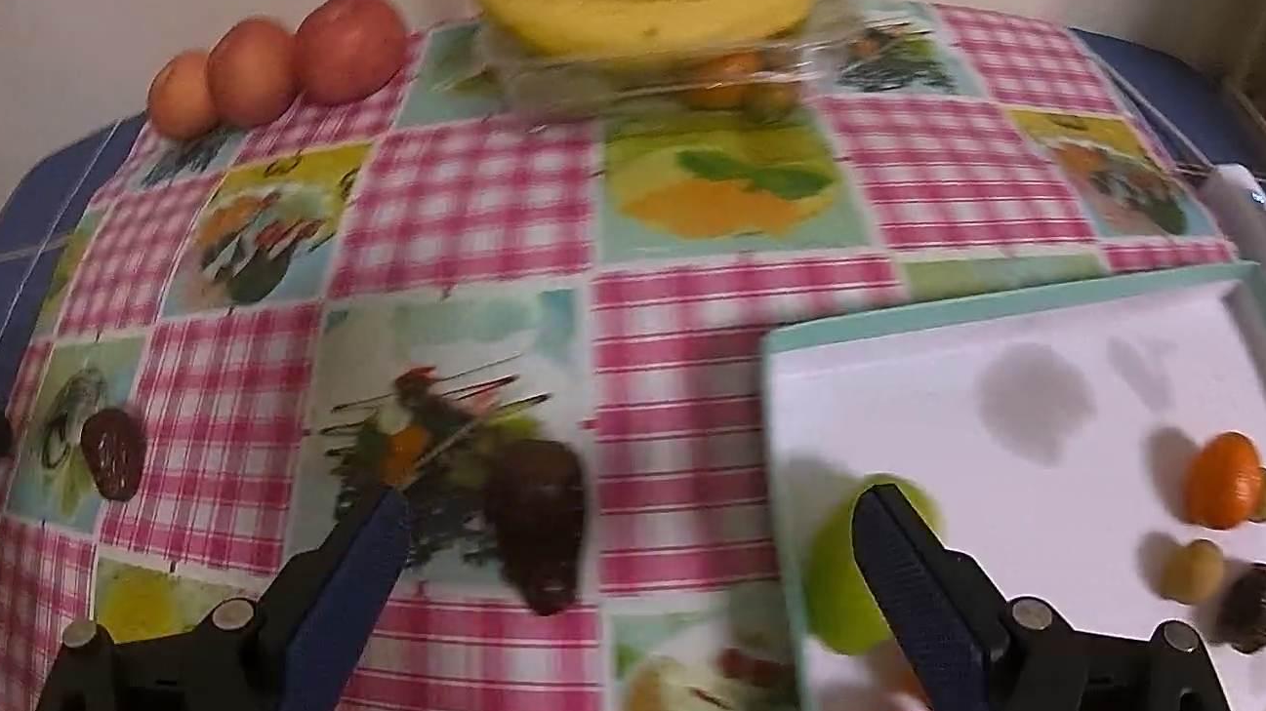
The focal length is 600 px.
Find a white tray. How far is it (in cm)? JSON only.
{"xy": [1049, 415], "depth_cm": 18.6}
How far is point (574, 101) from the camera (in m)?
0.277
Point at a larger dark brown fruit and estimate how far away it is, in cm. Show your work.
Pixel: (534, 499)
Edges: (493, 527), (584, 527)
Span in pixels = 584 - 493 = 91 px
Real span: about 2.7 cm
Distance = focal length * real span / span in pixels = 600 * 2.7 / 91 = 17.8 cm
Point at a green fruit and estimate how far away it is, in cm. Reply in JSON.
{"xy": [843, 613], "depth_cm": 14.1}
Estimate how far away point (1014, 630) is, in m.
0.062
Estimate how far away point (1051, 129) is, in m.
0.281
